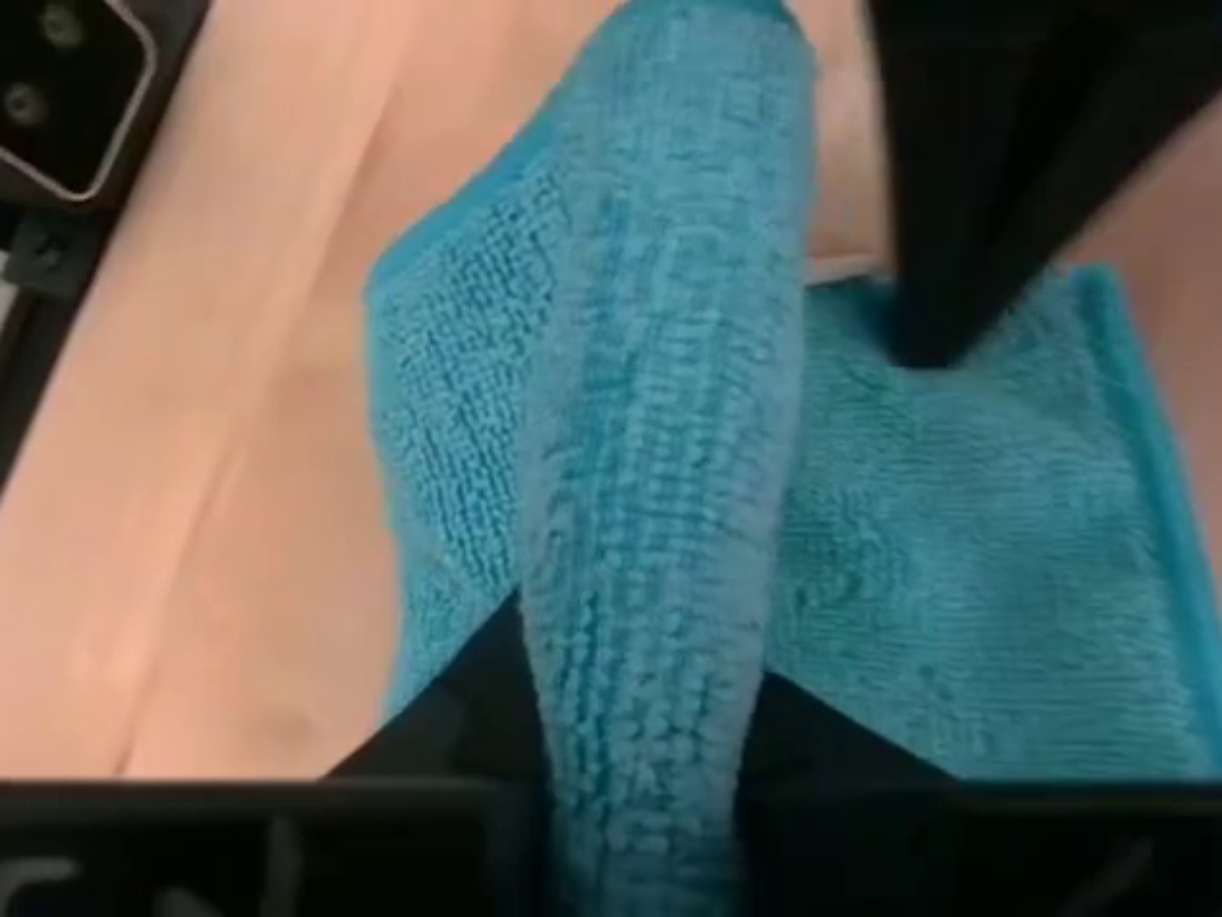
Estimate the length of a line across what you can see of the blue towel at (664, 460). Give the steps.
Actual span ≈ 11.5 cm
Edge pixels: (396, 530), (1133, 338)
Span in the image = √((1133 − 396)² + (530 − 338)²) = 762 px
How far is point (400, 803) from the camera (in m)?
0.035
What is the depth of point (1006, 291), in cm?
11.5
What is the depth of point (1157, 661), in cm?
11.2
